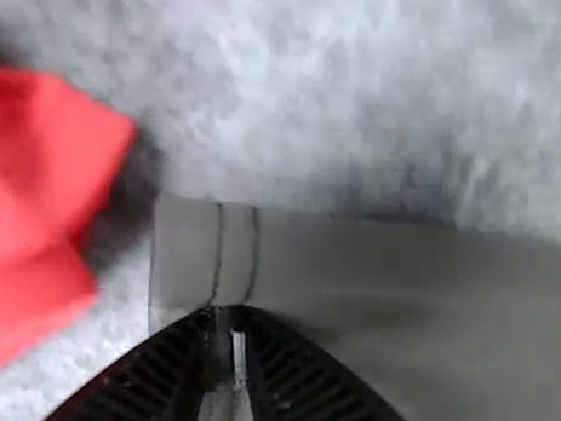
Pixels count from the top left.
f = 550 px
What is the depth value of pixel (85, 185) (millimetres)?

76 mm

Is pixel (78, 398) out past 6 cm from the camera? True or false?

true

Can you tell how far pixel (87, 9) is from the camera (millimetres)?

79 mm

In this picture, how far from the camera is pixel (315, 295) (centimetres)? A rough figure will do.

12 cm

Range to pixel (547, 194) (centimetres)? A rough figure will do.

10 cm

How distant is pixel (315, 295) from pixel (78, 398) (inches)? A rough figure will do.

2 in

